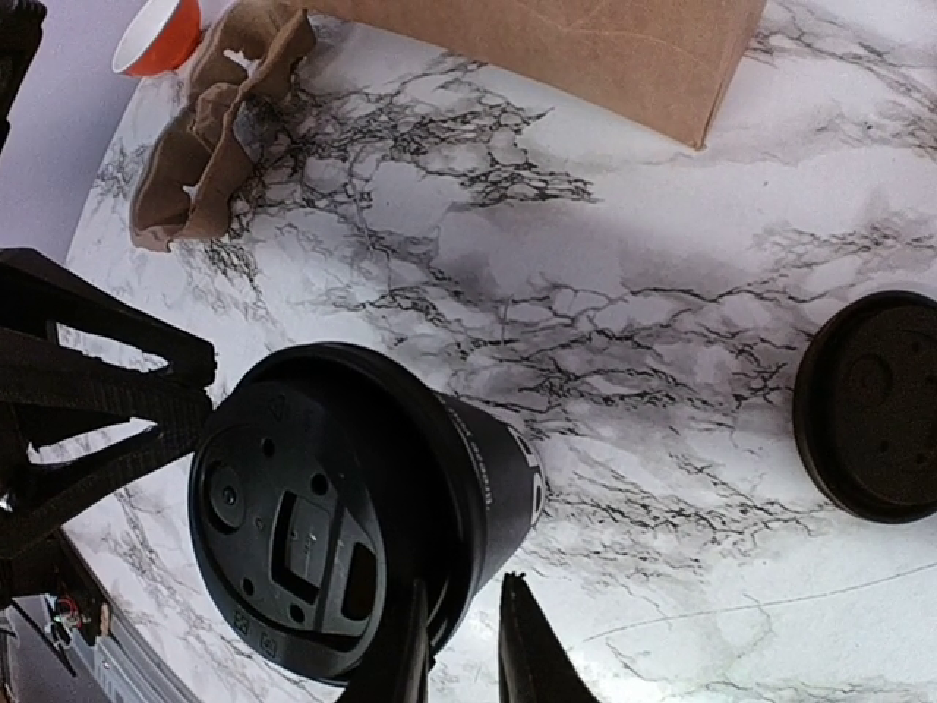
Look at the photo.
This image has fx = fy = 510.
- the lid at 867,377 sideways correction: Right by 5.7 in
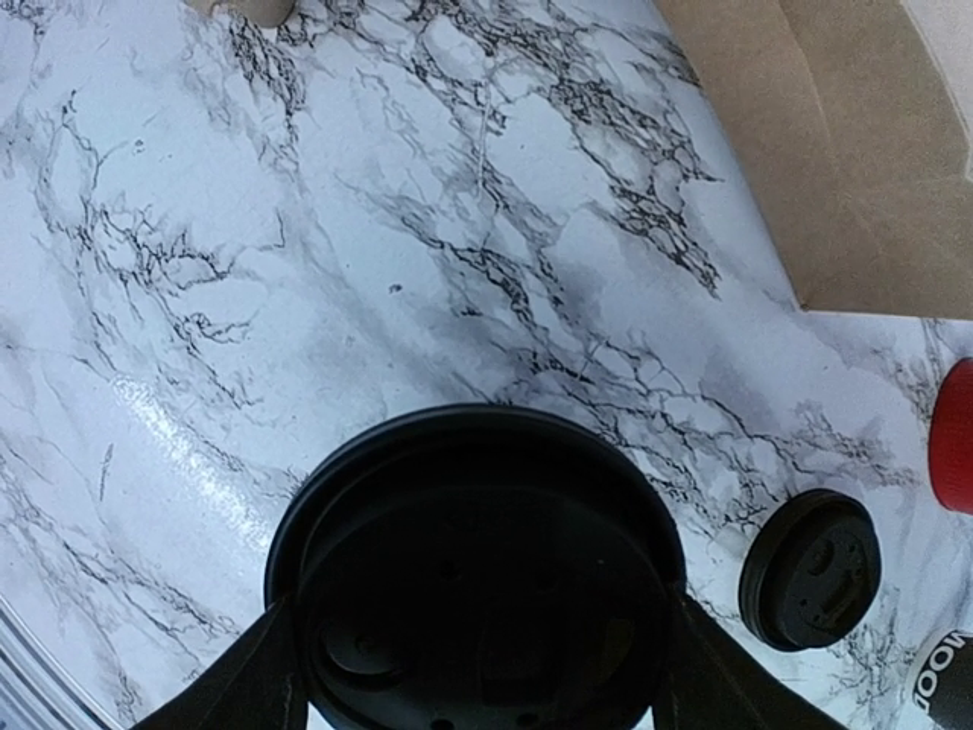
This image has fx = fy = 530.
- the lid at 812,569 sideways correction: Right by 6.5 in
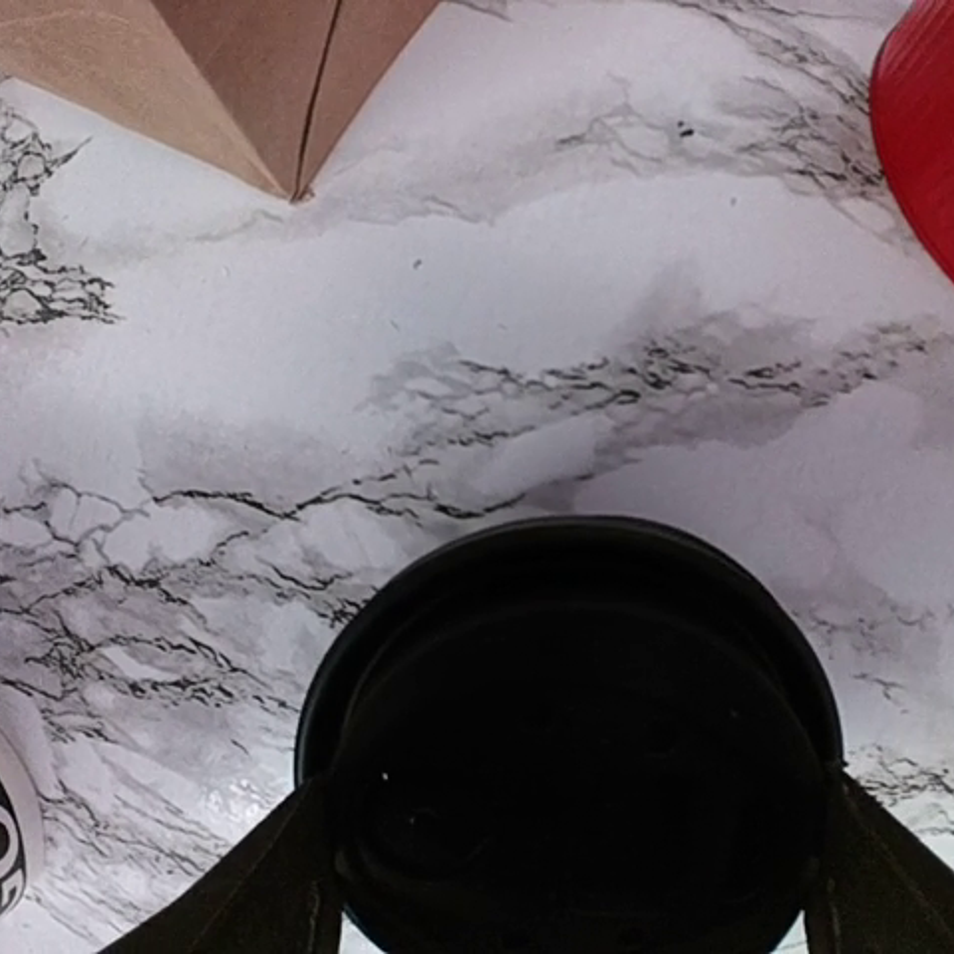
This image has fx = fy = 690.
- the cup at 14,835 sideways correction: Left by 5.6 in
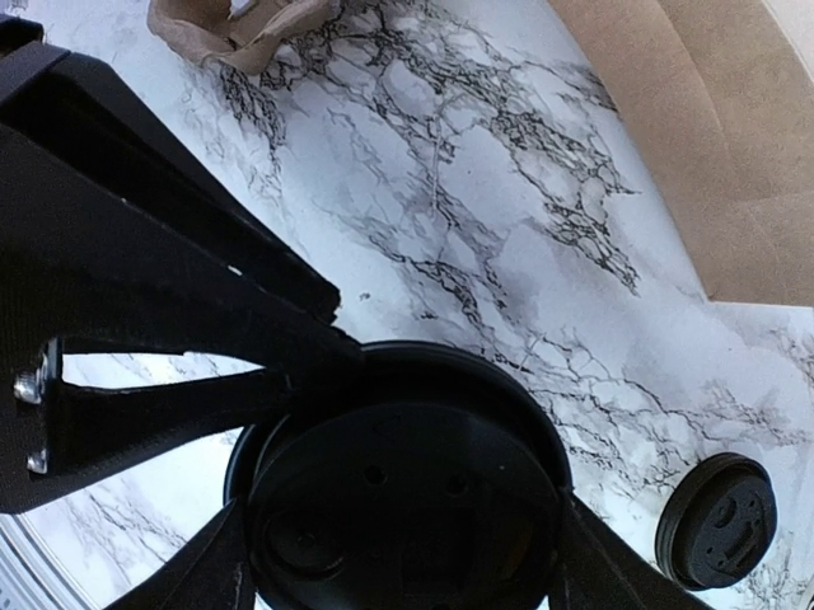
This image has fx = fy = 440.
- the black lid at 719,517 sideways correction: Right by 7.2 in
